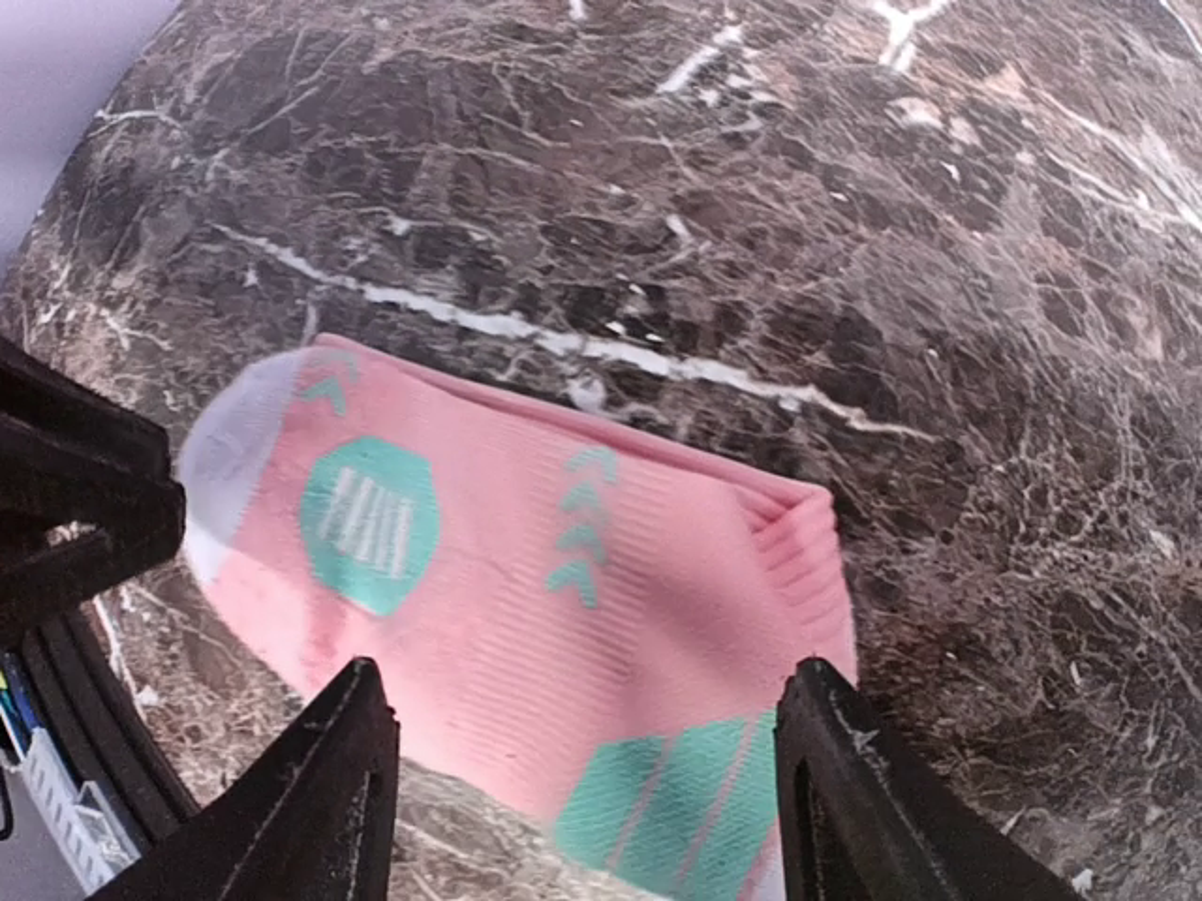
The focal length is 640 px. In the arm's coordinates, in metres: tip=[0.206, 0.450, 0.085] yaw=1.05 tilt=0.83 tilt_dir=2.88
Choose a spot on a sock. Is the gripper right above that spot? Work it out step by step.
Sock: pixel (586, 599)
Going straight down, the gripper lands at: (653, 646)
Gap right in the picture ≈ -0.014 m
Gap up in the picture ≈ 0.009 m
Picture right, in the arm's axes = (cos(yaw), sin(yaw)) = (cos(1.05), sin(1.05)) = (0.498, 0.867)
Picture up, in the arm's axes = (-sin(yaw), cos(yaw)) = (-0.867, 0.498)
Move = gap right · picture right + gap up · picture up = -0.014 · (0.498, 0.867) + 0.009 · (-0.867, 0.498) = (-0.015, -0.008) m
Target = tip + move = (0.206, 0.450) + (-0.015, -0.008) = (0.191, 0.442) m
Distance to move = √((-0.015)² + (-0.008)²) = 0.017 m
Lined up (within 0.02 m)? 0.017 < 0.02, so yes
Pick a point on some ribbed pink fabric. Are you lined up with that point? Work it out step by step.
Ribbed pink fabric: pixel (511, 676)
Going straight down, the gripper lands at: (653, 646)
Gap right in the picture ≈ -0.031 m
Gap up in the picture ≈ -0.008 m
Picture right, in the arm's axes = (cos(yaw), sin(yaw)) = (cos(1.05), sin(1.05)) = (0.498, 0.867)
Picture up, in the arm's axes = (-sin(yaw), cos(yaw)) = (-0.867, 0.498)
Move = gap right · picture right + gap up · picture up = -0.031 · (0.498, 0.867) + (-0.008) · (-0.867, 0.498) = (-0.009, -0.031) m
Target = tip + move = (0.206, 0.450) + (-0.009, -0.031) = (0.197, 0.419) m
Distance to move = √((-0.009)² + (-0.031)²) = 0.032 m
Lined up (within 0.02 m)? 0.032 ≥ 0.02, so no
